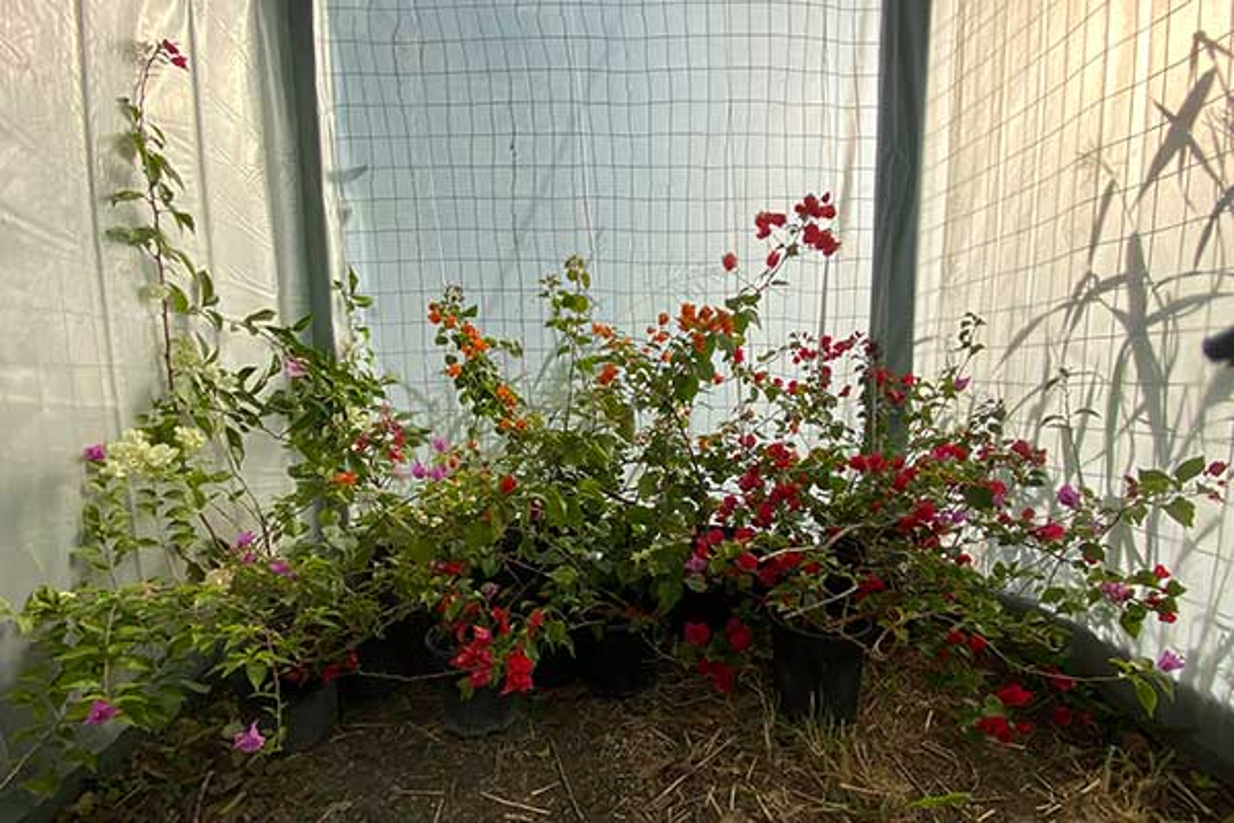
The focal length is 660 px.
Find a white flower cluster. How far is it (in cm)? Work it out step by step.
Pixel: (138, 455)
Endpoints: (107, 457), (177, 455)
Span in pixels = sqrt((177 - 107)^2 + (457 - 455)^2) = 70 px
Physical span ≈ 15.0 cm
Depth = focal length * physical span / span in pixels = 660 * 15.0 / 70 = 141.4 cm
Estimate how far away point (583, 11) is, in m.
2.128
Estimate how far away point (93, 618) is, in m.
1.295
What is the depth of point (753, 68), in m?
2.148
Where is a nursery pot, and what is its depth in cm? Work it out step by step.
Pixel: (480, 700)
Endpoints: (424, 638), (496, 731)
Span in pixels = sqrt((496 - 424)^2 + (731 - 638)^2) = 118 px
Physical span ≈ 28.9 cm
Depth = focal length * physical span / span in pixels = 660 * 28.9 / 118 = 161.6 cm
